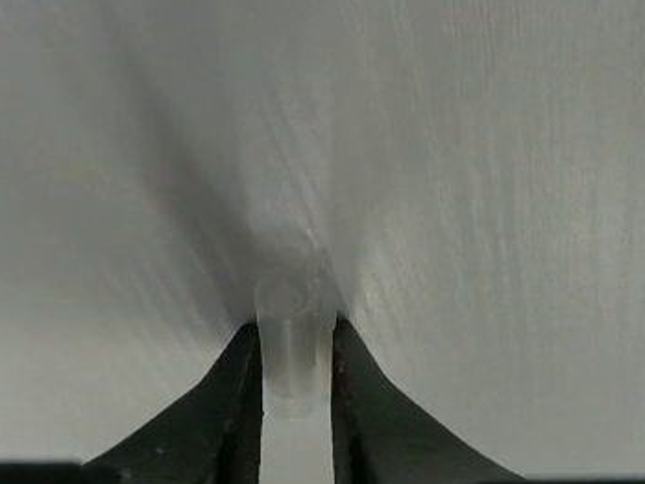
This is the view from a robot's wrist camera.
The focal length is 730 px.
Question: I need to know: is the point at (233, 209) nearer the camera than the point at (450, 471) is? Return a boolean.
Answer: false

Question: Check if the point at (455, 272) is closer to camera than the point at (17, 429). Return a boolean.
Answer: true

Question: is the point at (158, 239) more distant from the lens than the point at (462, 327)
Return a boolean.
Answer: false

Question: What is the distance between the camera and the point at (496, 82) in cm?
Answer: The point at (496, 82) sits about 10.2 cm away.

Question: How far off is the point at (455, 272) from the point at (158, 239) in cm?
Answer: approx 5.4 cm

